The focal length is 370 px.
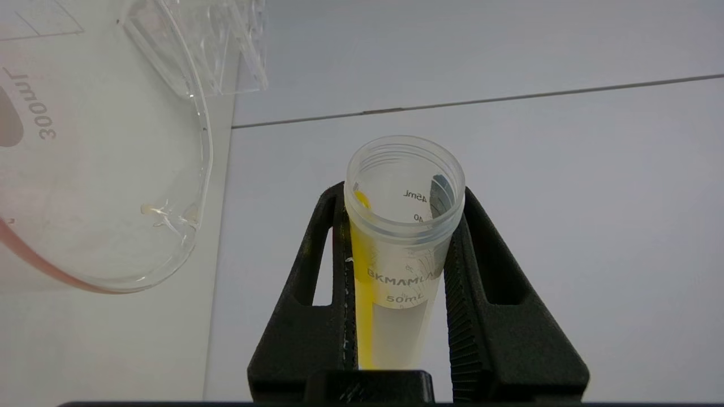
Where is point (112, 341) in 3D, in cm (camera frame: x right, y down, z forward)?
(-14.5, 7.6, 21.0)

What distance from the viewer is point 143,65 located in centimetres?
26.5

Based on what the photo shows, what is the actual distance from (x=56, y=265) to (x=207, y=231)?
6.31 inches

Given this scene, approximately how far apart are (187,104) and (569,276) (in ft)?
1.199

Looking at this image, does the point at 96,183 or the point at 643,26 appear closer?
the point at 96,183

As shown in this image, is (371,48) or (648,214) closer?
(648,214)

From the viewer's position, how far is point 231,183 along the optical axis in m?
0.383

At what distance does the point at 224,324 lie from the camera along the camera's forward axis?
1.066 feet

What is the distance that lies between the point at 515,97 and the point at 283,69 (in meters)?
0.266

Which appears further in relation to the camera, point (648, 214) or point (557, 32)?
point (557, 32)

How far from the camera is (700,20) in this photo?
0.384 meters

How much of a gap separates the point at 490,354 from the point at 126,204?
0.791 feet

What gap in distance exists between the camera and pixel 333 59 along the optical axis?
43.6 cm

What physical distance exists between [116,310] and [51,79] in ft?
0.425

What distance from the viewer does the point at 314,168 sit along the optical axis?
1.235 feet

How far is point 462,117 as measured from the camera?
384mm

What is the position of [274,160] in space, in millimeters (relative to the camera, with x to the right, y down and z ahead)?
(-95, -50, 386)

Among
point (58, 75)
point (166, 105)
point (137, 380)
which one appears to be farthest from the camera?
point (166, 105)

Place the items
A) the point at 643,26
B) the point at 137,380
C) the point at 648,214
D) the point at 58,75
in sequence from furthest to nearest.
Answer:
1. the point at 643,26
2. the point at 648,214
3. the point at 137,380
4. the point at 58,75

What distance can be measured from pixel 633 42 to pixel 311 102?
13.76 inches

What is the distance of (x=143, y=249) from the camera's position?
0.805 feet

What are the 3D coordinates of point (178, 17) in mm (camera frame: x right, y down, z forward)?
(-153, -157, 300)

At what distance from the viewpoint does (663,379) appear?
10.92 inches
